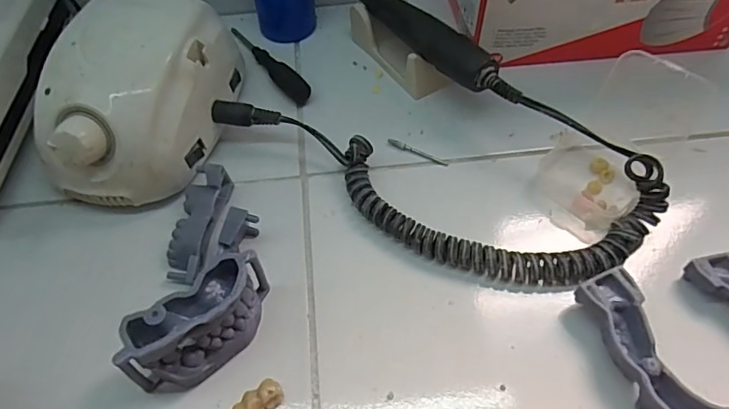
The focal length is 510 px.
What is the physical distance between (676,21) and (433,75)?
0.18 metres

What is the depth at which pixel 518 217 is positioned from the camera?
12.72 inches

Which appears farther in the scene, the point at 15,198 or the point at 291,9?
the point at 291,9

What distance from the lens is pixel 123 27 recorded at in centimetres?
30.9

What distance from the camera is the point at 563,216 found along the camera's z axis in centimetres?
32.4

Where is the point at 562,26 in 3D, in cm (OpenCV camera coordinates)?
(14.1, -12.9, 36.8)

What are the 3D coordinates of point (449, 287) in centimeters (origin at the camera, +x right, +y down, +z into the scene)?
(4.7, 4.6, 30.1)

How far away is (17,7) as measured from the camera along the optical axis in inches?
13.65

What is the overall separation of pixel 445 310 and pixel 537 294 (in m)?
0.05

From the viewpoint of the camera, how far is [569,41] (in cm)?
38.0

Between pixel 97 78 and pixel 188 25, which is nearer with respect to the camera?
pixel 97 78

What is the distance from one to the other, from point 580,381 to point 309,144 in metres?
0.22

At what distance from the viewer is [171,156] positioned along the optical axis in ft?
1.01

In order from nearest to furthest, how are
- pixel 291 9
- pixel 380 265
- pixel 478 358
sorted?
pixel 478 358
pixel 380 265
pixel 291 9

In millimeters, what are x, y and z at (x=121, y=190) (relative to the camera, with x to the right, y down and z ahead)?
(-150, -9, 309)

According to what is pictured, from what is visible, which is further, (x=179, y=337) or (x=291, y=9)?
(x=291, y=9)

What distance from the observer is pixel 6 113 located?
0.32m

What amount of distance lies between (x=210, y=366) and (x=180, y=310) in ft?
0.11

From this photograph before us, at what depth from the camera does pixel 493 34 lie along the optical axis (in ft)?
1.21

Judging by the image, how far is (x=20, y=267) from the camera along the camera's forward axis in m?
0.31

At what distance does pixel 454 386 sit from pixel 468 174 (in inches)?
5.33

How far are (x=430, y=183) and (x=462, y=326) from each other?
96 millimetres

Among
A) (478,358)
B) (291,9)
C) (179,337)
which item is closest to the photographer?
(179,337)
